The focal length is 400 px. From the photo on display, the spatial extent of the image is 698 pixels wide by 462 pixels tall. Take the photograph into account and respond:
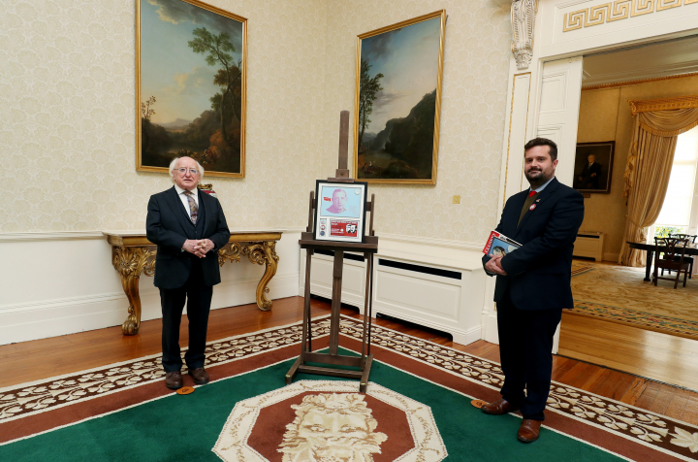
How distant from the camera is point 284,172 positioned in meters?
5.59

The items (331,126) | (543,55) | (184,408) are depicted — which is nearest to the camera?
(184,408)

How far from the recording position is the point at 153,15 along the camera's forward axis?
4.21 meters

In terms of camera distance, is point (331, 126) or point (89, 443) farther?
point (331, 126)

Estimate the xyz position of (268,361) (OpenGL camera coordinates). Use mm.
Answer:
(-684, -1102, -3377)

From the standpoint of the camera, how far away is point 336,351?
3.27m

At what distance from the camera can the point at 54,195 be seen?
379 centimetres

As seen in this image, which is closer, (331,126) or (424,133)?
(424,133)

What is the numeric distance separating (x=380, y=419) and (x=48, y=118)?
12.8 feet

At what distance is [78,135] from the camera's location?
3867 mm

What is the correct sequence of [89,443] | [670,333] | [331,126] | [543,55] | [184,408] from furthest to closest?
[331,126] > [670,333] > [543,55] > [184,408] > [89,443]

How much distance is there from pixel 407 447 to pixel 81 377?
7.97 ft

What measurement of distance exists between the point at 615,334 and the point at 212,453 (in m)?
4.38

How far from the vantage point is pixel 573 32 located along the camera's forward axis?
11.9ft

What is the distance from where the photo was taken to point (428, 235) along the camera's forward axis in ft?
16.1

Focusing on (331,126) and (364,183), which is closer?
(364,183)

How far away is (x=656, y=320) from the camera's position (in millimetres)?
5016

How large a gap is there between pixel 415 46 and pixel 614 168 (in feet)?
26.3

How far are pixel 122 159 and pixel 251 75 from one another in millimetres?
1932

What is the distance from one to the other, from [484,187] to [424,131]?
105 cm

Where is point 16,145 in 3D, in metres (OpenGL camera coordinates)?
(-2.95, 0.76, -3.55)

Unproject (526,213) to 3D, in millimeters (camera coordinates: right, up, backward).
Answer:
(1098, 111, -2465)

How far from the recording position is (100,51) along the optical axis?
12.9ft
